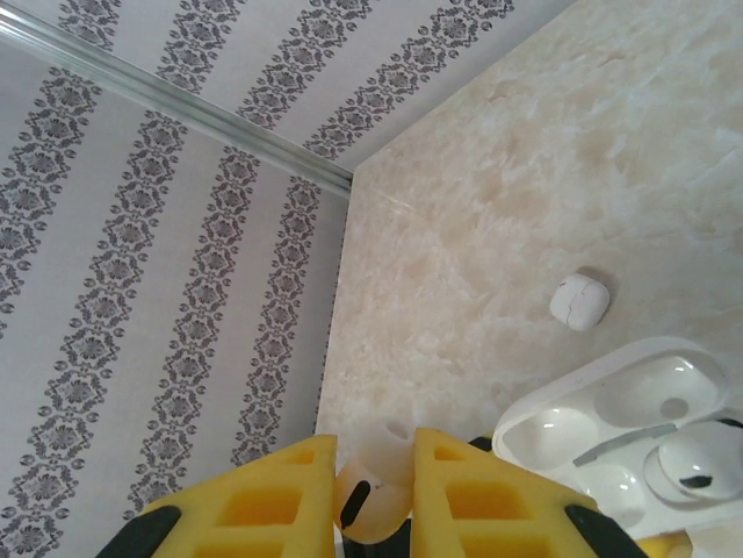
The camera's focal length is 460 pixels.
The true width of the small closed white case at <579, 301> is 0.044 m.
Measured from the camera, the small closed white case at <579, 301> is 0.386 m away.
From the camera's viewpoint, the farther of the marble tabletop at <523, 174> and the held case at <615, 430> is the marble tabletop.
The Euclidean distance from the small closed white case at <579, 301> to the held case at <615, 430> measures 0.297 m.
